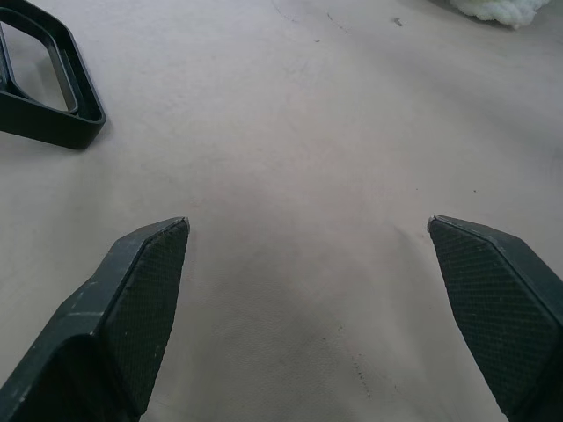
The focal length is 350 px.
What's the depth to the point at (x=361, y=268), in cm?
11.4 centimeters, roughly.

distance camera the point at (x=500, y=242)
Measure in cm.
Roughly 7.3 centimeters.

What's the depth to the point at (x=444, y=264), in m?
The point at (x=444, y=264) sits about 0.093 meters away.

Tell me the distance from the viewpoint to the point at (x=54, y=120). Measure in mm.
About 119 millimeters.

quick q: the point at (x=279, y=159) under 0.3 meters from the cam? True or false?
True.

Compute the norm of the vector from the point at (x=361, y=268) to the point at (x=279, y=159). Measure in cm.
Best guess: 5.4 centimeters.

